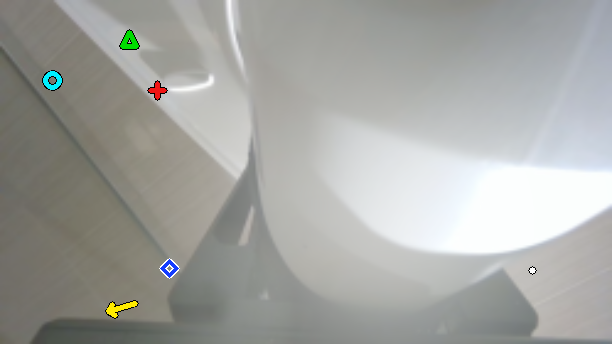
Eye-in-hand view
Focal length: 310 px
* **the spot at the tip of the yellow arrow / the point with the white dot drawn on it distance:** 0.430 meters
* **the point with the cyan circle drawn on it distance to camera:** 0.276 meters
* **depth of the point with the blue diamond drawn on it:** 0.312 meters
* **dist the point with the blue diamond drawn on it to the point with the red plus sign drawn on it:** 0.175 meters
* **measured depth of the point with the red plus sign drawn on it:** 0.270 meters
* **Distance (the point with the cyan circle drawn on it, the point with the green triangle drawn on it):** 0.089 meters
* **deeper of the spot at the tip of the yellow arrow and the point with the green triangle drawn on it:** the spot at the tip of the yellow arrow
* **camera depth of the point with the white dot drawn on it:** 0.290 meters
